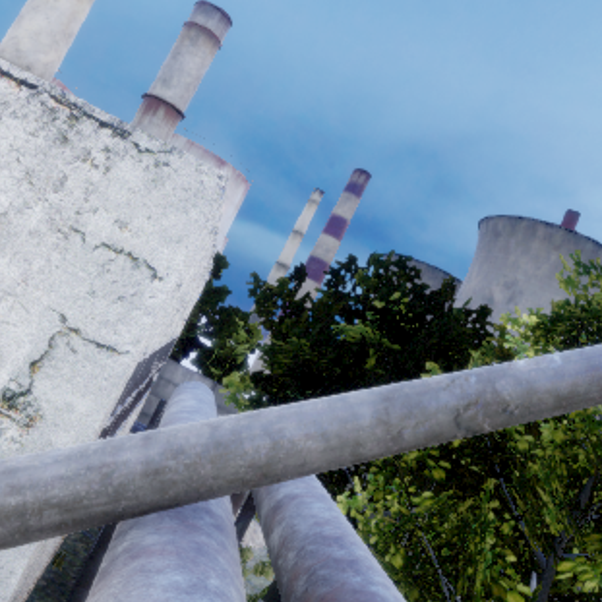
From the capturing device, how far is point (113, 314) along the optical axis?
789 cm

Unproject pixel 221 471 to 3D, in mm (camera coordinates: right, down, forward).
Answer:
(-327, 669, 2504)

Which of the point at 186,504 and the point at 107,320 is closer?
the point at 186,504

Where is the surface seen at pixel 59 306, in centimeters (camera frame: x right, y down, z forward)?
(-315, 6, 778)

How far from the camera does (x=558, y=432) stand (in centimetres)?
861

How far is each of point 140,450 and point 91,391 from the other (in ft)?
18.8

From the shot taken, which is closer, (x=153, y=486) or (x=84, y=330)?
(x=153, y=486)

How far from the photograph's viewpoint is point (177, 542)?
7.27 feet

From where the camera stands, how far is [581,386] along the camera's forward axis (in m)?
2.78

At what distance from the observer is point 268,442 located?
2545 millimetres

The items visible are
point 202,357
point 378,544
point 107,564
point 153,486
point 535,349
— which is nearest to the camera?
point 107,564

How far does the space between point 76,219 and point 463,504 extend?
622cm

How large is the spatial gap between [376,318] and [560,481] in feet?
19.1

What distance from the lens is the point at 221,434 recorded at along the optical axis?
255 cm

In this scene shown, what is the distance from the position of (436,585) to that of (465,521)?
32.8 inches

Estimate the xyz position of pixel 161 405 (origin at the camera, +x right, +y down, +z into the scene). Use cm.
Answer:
(-155, 112, 676)

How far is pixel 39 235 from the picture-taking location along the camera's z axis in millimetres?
7756

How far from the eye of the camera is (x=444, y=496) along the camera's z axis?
22.5 feet

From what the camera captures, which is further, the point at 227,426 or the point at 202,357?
the point at 202,357

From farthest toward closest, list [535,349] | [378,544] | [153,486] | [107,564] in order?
[535,349] → [378,544] → [153,486] → [107,564]

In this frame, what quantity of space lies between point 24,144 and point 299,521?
6.27 meters

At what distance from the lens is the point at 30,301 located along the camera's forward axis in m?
7.72

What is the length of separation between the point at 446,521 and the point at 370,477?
1.22 metres
